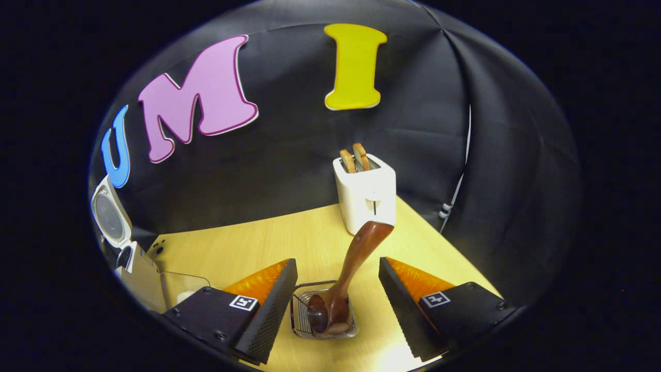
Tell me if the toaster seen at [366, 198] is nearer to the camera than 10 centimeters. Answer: no
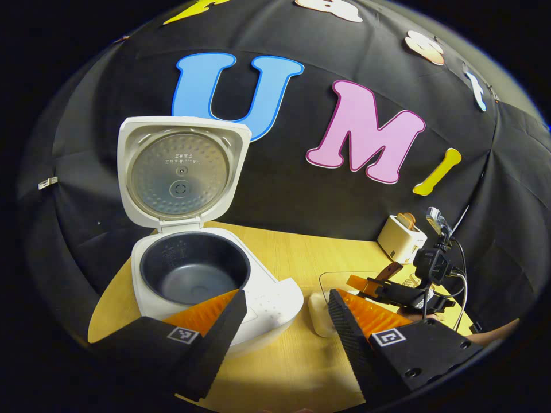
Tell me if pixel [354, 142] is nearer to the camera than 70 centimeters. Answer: yes
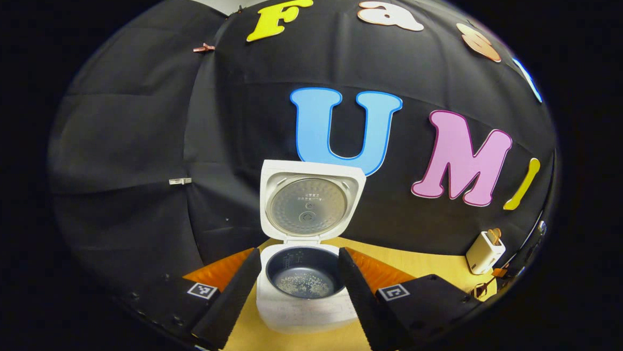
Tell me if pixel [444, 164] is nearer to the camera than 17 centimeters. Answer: no
